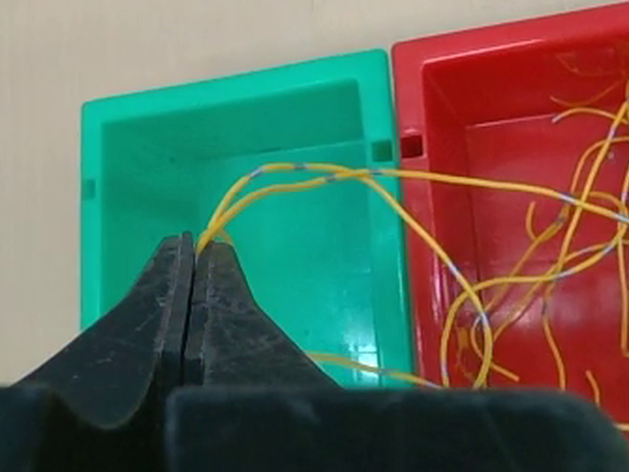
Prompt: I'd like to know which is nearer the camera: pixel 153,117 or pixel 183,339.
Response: Pixel 183,339

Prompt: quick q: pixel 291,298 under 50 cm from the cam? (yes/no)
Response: Yes

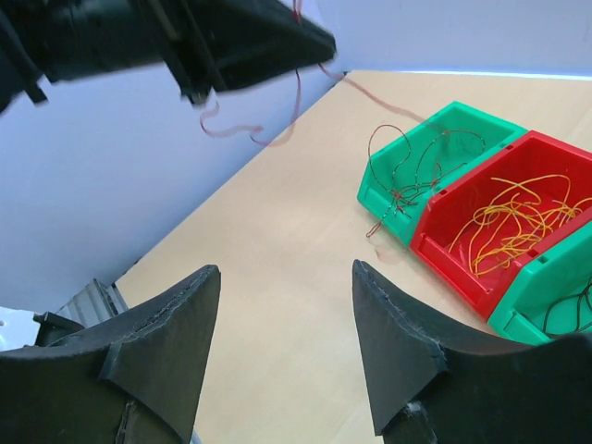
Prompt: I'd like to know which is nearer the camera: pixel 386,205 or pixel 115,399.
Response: Pixel 115,399

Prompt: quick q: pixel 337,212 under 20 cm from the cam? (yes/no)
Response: No

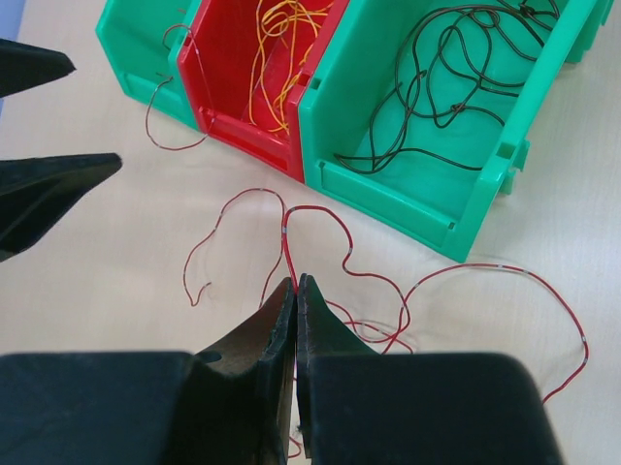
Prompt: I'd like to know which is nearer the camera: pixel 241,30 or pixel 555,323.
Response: Pixel 555,323

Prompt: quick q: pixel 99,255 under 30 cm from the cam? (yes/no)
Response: No

